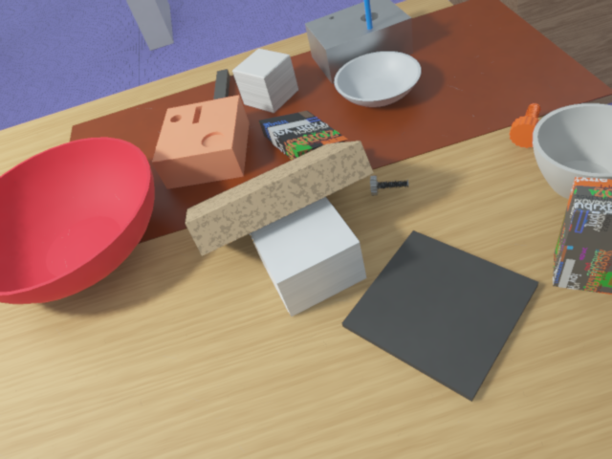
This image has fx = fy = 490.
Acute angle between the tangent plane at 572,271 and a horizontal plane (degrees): 90 deg
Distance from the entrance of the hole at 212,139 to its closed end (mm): 4mm
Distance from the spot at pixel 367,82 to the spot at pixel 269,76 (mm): 119mm
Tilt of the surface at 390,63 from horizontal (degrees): 52 deg
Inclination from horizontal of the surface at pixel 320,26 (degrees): 0 deg
